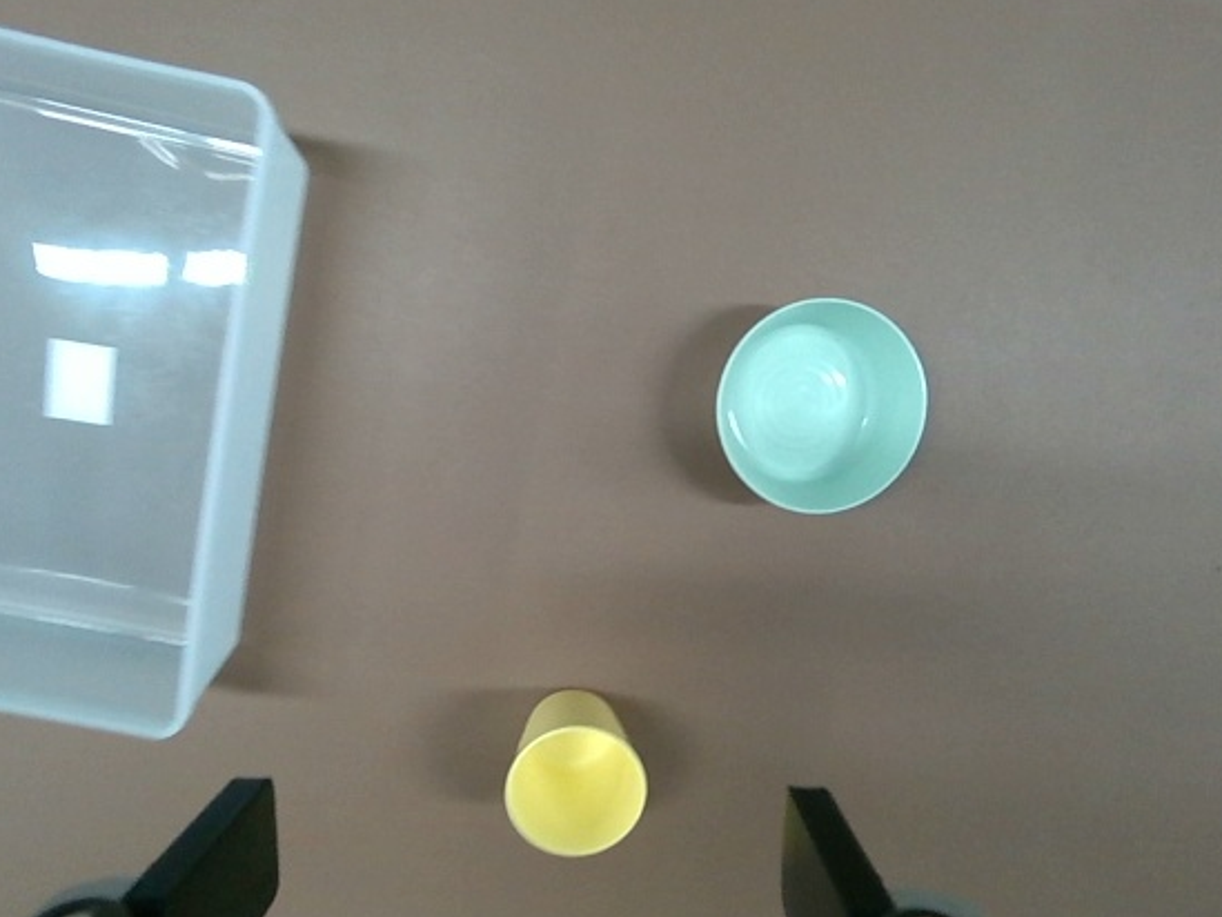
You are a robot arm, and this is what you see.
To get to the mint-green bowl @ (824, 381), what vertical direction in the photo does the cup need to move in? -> Up
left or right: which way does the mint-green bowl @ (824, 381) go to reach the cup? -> Left
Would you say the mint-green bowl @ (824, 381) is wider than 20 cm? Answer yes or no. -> No
